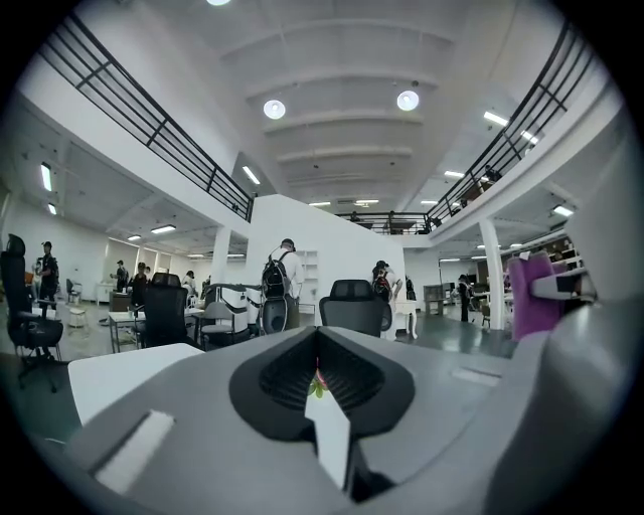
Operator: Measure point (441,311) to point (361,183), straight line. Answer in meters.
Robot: 6.401
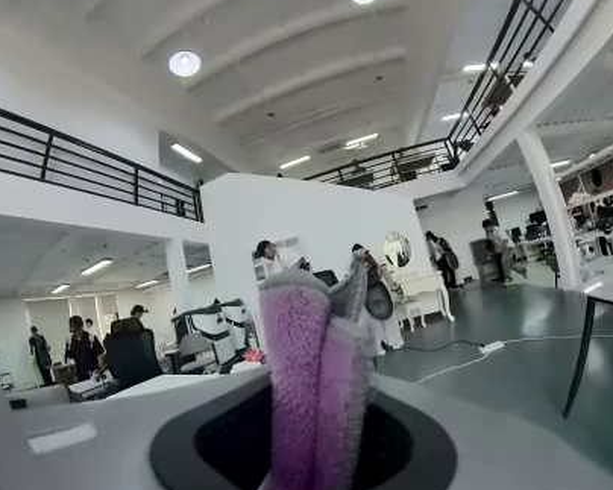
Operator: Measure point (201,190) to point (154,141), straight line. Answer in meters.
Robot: 1.459
